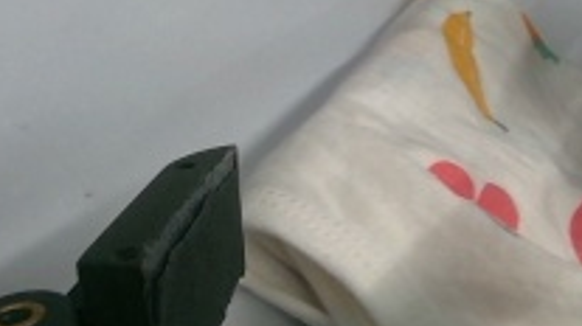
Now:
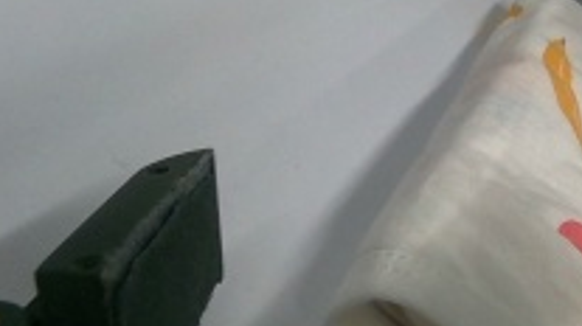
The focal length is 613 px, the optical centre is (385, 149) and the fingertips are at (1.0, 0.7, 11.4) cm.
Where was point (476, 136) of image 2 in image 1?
[356, 89]
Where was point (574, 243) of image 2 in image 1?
[444, 179]
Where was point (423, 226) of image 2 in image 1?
[293, 166]
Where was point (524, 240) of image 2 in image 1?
[388, 174]
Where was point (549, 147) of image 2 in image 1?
[437, 102]
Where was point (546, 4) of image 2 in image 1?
out of view
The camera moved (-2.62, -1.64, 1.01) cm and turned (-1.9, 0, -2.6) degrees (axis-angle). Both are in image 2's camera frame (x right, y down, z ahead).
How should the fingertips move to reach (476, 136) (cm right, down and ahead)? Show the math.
In image 1: (356, 89)
Lens distortion: small
Corrected for the turn = (356, 89) rotated by (1.9, 0, 2.6) degrees = (359, 67)
Shift in x = 359 − 476 = -117 px
Pixels from centre = 359 − 385 = -26 px
Depth = (focal length × move right − pixels from centre × move ahead) ÷ shift = (613 × (-2.62) − (-26) × 1.01) ÷ (-117) = (-1606.06 − (-26.26)) ÷ (-117) = -1579.8 ÷ (-117) = 13.5 cm
Right of the camera = (x − centre x) × depth ÷ focal length = (476 − 385) × 13.5 ÷ 613 = 2.0 cm
Down from the camera = (y − centre y) × depth ÷ focal length = (136 − 149) × 13.5 ÷ 613 = -0.3 cm
Offset = (right, down, depth) − fingertips = (2.0, -0.3, 13.5) − (1.0, 0.7, 11.4) = (1.0, -1.0, 2.1) cm
Between the fingers? no
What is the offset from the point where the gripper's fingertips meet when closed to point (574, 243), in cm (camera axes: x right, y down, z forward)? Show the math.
In image 1: (444, 179)
Lens distortion: small
Corrected for the turn = (444, 179) rotated by (1.9, 0, 2.6) degrees = (443, 161)
Shift in x = 443 − 574 = -131 px
Pixels from centre = 443 − 385 = 58 px
Depth = (focal length × move right − pixels from centre × move ahead) ÷ shift = (613 × (-2.62) − 58 × 1.01) ÷ (-131) = (-1606.06 − 58.58) ÷ (-131) = -1664.64 ÷ (-131) = 12.7 cm
Right of the camera = (x − centre x) × depth ÷ focal length = (574 − 385) × 12.7 ÷ 613 = 3.9 cm
Down from the camera = (y − centre y) × depth ÷ focal length = (243 − 149) × 12.7 ÷ 613 = 1.9 cm
Offset = (right, down, depth) − fingertips = (3.9, 1.9, 12.7) − (1.0, 0.7, 11.4) = (2.9, 1.2, 1.3) cm
Between the fingers? maybe
